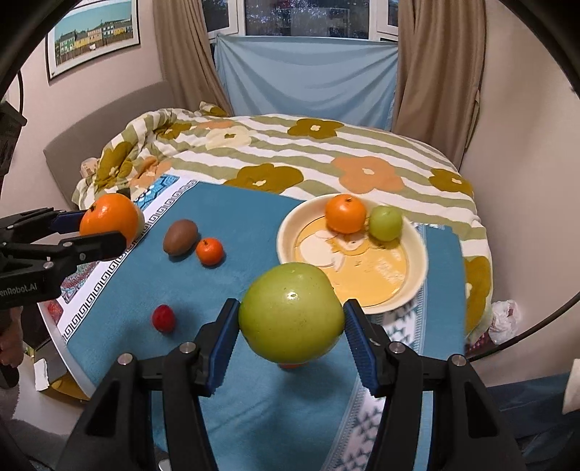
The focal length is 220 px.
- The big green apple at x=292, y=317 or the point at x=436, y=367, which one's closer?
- The point at x=436, y=367
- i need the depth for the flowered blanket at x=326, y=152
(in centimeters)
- Approximately 87.2 centimetres
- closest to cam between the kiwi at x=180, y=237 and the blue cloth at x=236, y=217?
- The kiwi
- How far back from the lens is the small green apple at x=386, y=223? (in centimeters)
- Approximately 28.1 centimetres
